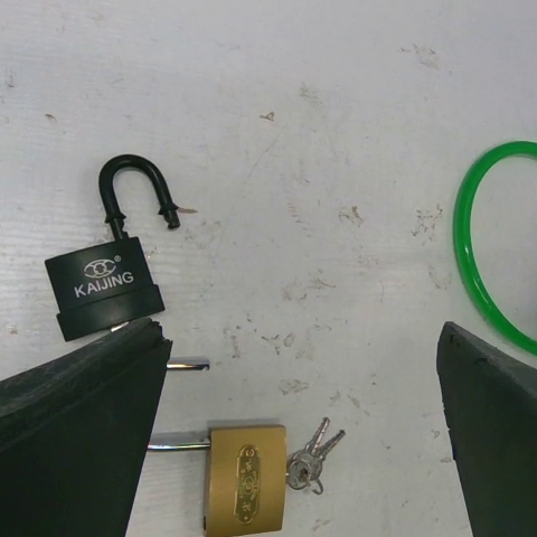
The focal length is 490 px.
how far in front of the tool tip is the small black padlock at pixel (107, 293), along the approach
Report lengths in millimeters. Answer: 82 mm
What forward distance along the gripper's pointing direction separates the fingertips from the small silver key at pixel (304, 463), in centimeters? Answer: 3.0 cm
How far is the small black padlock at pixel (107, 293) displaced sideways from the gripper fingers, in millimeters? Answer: left 112 mm
